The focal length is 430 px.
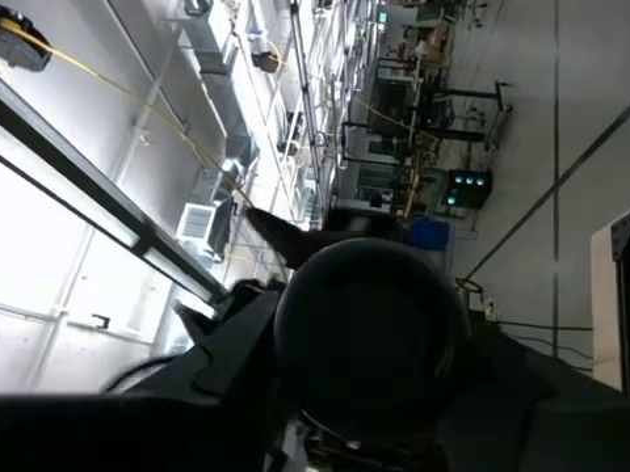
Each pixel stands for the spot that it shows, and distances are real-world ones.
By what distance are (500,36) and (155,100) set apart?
4.320 meters

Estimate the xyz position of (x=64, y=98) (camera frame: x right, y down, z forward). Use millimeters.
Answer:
(-1498, -822, 2528)

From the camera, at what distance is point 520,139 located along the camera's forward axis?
4.281 meters

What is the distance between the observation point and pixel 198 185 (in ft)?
13.966

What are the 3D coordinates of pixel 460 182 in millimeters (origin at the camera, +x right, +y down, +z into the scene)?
(1762, -646, 5224)

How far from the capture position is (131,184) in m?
3.267

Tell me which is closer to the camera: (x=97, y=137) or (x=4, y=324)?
(x=4, y=324)

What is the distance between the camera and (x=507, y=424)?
6.5 centimetres

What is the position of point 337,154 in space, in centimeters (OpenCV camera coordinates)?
(31.2, -111.9, 585.9)

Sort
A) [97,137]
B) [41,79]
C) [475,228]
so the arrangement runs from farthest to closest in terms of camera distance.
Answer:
[475,228], [97,137], [41,79]

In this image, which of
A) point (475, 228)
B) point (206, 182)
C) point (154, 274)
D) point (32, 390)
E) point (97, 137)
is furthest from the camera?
point (475, 228)

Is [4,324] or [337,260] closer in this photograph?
[337,260]

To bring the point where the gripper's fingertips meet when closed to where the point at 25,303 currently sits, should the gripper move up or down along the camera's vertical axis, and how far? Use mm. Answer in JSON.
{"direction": "down", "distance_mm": 385}

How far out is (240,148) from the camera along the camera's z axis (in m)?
4.697

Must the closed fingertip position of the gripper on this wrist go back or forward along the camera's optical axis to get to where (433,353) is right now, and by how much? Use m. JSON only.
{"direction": "back", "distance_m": 0.031}

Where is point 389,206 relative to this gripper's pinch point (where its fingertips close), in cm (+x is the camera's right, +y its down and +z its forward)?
(101.5, -42.7, 583.5)

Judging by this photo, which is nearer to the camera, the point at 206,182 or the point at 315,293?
the point at 315,293

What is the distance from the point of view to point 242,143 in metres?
4.700

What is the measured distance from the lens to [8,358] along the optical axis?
8.046 ft

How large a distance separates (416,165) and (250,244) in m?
2.472

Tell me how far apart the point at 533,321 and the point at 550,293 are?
30.2 centimetres

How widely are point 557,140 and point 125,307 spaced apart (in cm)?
368.3

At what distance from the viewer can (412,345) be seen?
0.256ft

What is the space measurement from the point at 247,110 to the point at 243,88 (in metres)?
0.255

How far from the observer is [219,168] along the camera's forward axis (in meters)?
4.397

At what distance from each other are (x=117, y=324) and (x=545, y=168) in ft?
12.027

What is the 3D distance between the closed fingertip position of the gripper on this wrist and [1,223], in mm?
2765
